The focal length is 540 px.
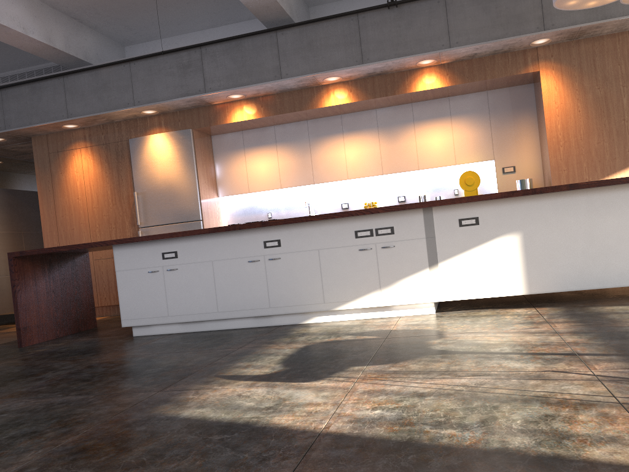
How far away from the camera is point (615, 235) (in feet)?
14.1

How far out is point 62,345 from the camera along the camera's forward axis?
5262 mm

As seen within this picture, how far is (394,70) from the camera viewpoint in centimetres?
667

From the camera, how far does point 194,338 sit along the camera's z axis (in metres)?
4.76

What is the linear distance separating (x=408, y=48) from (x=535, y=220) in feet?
9.27

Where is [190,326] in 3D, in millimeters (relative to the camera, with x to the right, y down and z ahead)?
(-1417, 750, 5225)

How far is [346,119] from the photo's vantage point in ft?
24.4

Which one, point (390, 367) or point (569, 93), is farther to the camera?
point (569, 93)

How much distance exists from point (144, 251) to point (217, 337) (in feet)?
3.98

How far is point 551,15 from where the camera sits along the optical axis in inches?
231

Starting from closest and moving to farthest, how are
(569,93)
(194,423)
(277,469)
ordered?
(277,469), (194,423), (569,93)

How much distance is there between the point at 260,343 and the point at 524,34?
173 inches

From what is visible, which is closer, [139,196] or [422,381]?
[422,381]

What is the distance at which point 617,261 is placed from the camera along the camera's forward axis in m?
4.31

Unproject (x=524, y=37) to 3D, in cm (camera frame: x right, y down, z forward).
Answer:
(205, -231, 597)

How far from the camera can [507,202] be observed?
4.48 metres

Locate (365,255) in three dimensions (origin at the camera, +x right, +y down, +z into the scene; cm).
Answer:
(25, 7, 476)

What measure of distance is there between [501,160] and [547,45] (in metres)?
1.44

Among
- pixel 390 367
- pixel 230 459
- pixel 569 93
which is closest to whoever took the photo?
pixel 230 459

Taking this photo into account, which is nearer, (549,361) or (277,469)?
(277,469)

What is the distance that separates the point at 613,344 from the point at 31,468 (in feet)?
9.13

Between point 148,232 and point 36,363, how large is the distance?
334 centimetres

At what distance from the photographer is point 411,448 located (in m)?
1.81
